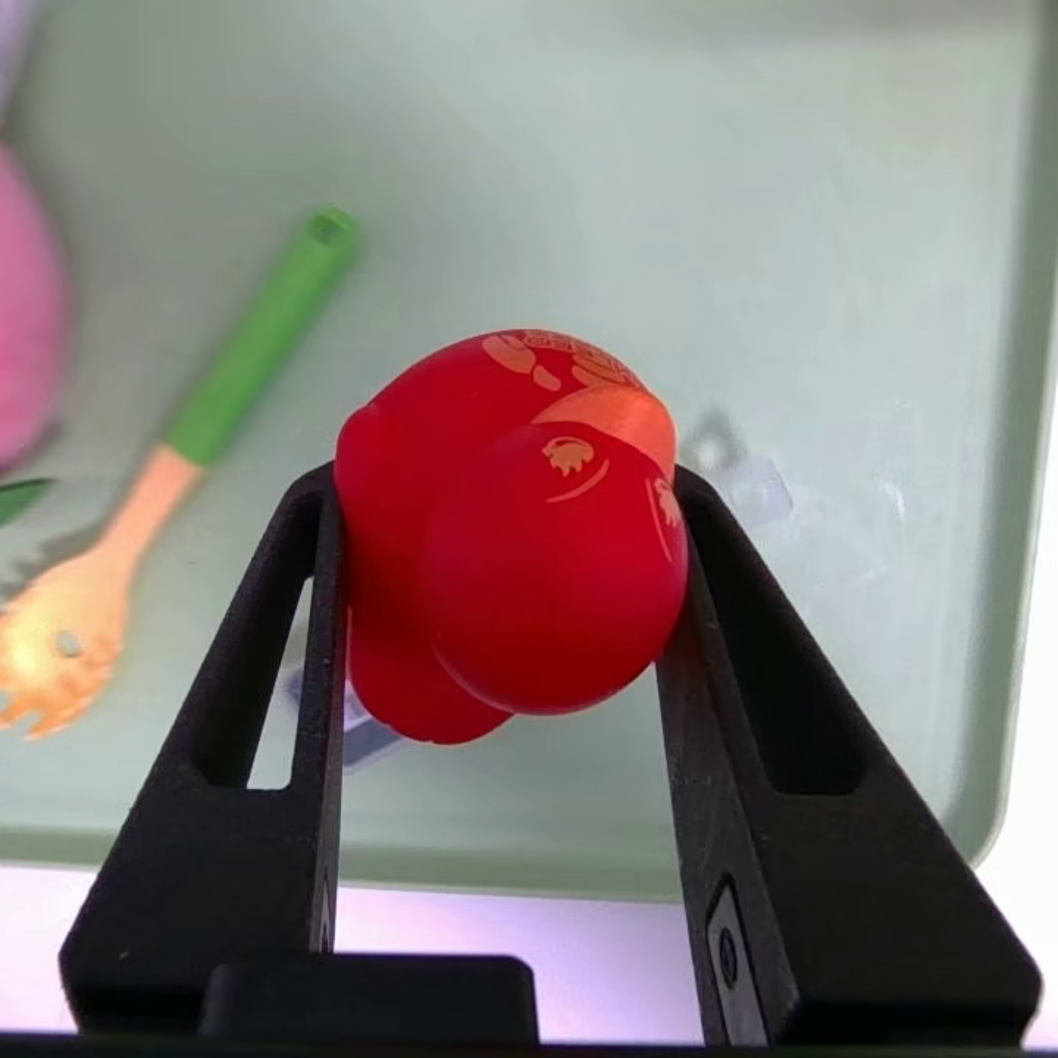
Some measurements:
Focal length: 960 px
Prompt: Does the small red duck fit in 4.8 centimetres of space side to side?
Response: Yes

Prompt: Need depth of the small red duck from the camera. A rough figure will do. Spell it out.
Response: Nine centimetres

